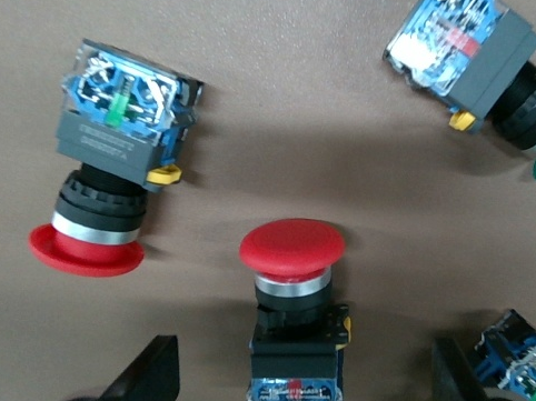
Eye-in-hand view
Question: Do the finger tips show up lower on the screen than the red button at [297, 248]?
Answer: yes

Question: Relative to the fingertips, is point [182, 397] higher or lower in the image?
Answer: lower

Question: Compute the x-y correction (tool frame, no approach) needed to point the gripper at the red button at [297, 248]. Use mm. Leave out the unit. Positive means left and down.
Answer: 3, -40

